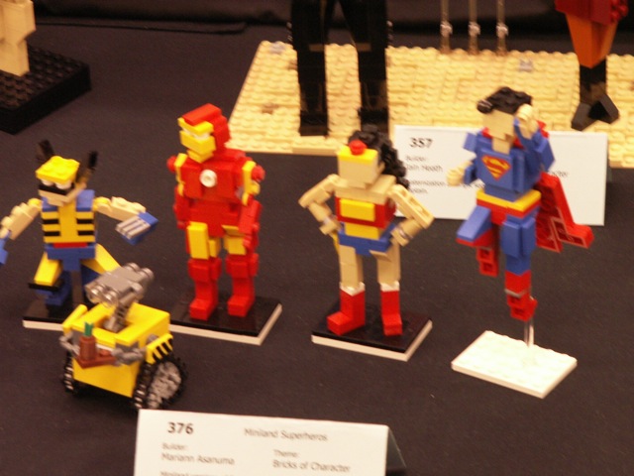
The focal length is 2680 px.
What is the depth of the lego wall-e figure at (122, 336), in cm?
122.6
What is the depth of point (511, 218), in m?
1.19
